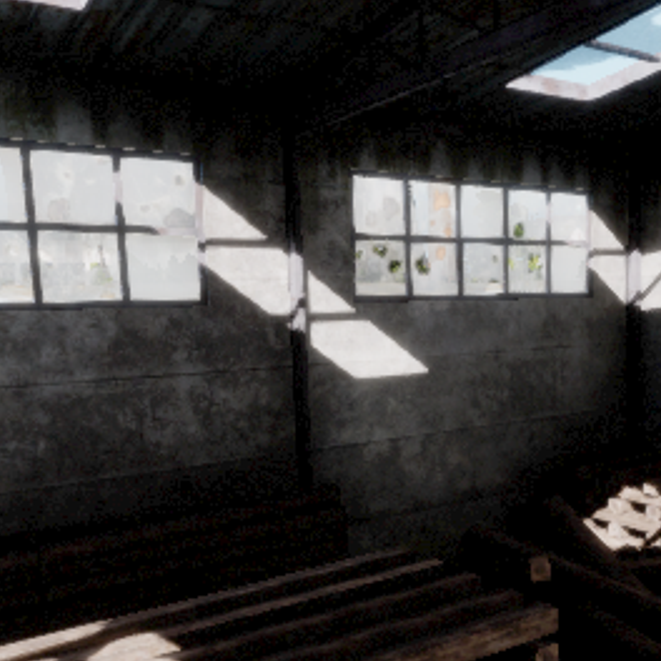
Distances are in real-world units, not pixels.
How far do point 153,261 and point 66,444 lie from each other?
4661 cm

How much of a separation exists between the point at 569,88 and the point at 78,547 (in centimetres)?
1009

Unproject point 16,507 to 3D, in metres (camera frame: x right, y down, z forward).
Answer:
(-3.95, 2.32, 10.56)

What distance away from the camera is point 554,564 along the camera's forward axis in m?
9.15

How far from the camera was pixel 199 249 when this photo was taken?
1183 cm

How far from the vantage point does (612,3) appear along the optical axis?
6952mm

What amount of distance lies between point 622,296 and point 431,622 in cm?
1129

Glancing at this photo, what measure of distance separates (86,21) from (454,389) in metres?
7.89

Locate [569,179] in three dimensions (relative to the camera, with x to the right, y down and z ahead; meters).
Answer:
(4.67, -2.85, 15.36)

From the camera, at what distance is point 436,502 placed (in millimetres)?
13852

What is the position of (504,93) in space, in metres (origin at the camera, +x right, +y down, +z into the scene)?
(2.84, -3.69, 12.95)

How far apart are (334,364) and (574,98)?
587 cm

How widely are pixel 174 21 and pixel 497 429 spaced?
8.59 metres

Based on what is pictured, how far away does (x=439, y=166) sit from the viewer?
1383 cm

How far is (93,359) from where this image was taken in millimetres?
11052

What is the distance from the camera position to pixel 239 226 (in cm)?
1206

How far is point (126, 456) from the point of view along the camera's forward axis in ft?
36.9

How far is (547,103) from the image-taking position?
44.4ft
